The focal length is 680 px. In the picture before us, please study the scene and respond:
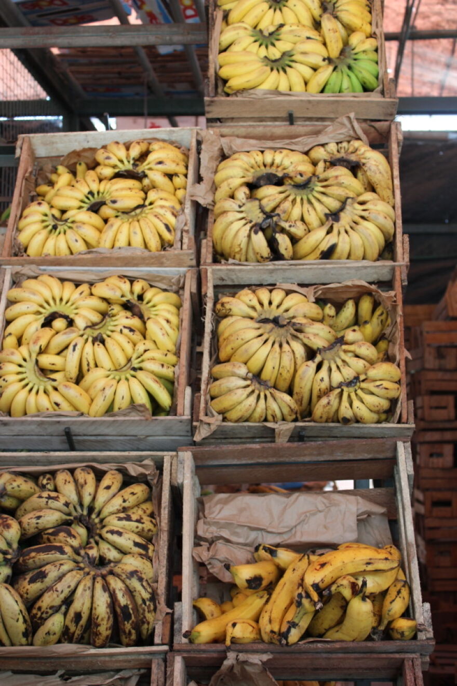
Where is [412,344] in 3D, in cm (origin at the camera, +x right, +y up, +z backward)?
(167, -1, -622)

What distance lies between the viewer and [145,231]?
374cm

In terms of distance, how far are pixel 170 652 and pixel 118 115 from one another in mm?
5054

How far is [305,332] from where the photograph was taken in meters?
3.28

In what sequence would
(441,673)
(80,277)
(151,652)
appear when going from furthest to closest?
1. (441,673)
2. (80,277)
3. (151,652)

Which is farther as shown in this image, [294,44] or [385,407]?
[294,44]

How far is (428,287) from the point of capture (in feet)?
23.6

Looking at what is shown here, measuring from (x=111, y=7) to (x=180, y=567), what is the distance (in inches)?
164

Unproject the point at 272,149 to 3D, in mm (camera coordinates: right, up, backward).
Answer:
(257, 1135, -4012)

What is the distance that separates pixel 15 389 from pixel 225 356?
1.00 meters

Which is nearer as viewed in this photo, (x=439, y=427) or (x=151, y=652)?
(x=151, y=652)

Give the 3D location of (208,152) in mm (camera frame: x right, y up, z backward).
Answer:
(-116, 1107, -3986)

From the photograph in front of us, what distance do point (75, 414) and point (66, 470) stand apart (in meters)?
0.25

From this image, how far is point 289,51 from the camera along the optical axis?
4.20 metres

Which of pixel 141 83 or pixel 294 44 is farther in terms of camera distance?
pixel 141 83

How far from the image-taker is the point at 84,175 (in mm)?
4145

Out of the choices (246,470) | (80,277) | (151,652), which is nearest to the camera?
(151,652)

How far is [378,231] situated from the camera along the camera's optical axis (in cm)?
357

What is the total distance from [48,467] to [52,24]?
417cm

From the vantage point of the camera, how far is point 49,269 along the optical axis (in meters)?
3.72

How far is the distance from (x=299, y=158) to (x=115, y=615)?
103 inches

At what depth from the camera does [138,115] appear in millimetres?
6312

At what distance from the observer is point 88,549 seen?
2.70 metres
